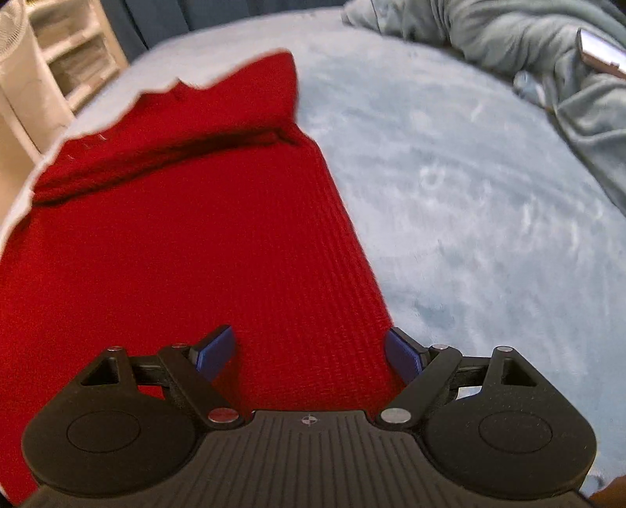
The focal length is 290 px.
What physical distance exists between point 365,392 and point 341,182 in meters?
0.177

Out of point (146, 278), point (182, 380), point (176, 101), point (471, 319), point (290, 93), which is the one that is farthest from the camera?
point (176, 101)

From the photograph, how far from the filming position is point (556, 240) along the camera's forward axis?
0.629 ft

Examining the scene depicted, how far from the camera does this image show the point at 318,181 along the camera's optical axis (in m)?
0.247

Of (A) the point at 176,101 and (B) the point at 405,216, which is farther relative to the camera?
(A) the point at 176,101

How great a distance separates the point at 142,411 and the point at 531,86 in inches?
22.88

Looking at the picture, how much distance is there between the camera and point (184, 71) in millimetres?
557

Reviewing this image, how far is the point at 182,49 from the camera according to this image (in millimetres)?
748

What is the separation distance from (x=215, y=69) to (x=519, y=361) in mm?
687

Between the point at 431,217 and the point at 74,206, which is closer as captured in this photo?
the point at 431,217

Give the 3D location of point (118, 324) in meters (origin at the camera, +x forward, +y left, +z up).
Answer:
(0.189, 0.149, -0.048)

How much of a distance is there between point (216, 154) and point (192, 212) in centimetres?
8.5

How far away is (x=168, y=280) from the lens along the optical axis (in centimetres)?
20.7

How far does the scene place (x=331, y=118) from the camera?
319mm

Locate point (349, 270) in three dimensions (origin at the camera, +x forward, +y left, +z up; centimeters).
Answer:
(19.4, -2.6, -0.5)

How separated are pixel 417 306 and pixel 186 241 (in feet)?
0.605

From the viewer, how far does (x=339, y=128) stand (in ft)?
0.999

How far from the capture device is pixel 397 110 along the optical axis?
32.1cm

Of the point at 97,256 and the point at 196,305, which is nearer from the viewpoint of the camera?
the point at 196,305

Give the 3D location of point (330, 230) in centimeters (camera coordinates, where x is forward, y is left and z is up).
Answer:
(21.5, -1.5, 2.4)

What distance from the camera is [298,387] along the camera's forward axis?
0.501 feet

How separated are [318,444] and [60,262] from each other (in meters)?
0.327

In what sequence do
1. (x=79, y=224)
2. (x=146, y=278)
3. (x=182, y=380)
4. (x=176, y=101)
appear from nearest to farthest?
(x=182, y=380)
(x=146, y=278)
(x=79, y=224)
(x=176, y=101)
